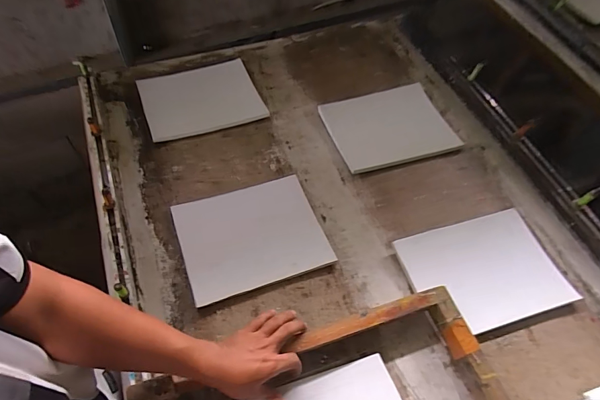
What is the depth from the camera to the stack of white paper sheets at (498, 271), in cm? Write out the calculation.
Edges: (393, 243), (581, 297)
Real size parallel to the image plane ≈ 36.2 cm
Size in the image = √((581 - 393)² + (297 - 243)²) = 196 px
Focal length ≈ 380 px
Distance = focal length · real size / size in the image = 380 · 36.2 / 196 = 70.2 cm
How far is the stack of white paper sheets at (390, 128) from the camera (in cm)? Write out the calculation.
Edges: (318, 107), (462, 146)
Real size parallel to the image plane ≈ 34.7 cm
Size in the image = √((462 - 318)² + (146 - 107)²) = 149 px
Distance = focal length · real size / size in the image = 380 · 34.7 / 149 = 88.5 cm
